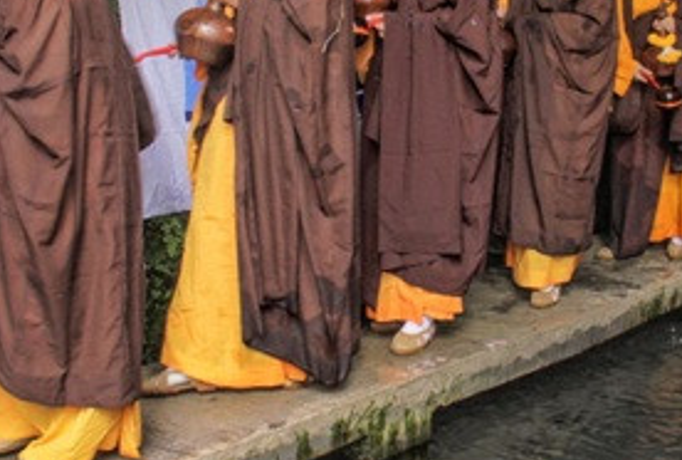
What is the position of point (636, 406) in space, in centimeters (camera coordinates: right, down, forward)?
(129, 77, 594)

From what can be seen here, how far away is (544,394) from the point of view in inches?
240

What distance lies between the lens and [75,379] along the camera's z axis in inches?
170

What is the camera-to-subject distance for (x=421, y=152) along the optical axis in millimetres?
5802

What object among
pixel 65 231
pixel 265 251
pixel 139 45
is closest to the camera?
pixel 65 231

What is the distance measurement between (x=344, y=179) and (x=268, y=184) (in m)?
0.28

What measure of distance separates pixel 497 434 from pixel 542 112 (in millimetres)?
1620

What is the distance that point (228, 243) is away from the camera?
5151 mm

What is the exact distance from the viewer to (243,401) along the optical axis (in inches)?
204

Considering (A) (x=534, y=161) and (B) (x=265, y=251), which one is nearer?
(B) (x=265, y=251)

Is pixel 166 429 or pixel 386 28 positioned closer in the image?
pixel 166 429

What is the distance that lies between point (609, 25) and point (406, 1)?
1.23 metres

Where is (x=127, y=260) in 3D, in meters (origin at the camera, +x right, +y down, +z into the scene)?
(-0.66, 0.09, 4.37)

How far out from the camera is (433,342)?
235 inches

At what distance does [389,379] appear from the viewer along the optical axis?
5.42 m

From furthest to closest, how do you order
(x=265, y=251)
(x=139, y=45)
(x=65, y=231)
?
1. (x=139, y=45)
2. (x=265, y=251)
3. (x=65, y=231)

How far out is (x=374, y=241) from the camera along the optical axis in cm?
601

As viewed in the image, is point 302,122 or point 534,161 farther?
point 534,161

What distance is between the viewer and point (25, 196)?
164 inches

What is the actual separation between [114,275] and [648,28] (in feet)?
13.7

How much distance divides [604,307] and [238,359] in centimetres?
215

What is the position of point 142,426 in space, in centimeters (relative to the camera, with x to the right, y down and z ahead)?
(-68, 67, 485)

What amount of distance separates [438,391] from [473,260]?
61cm
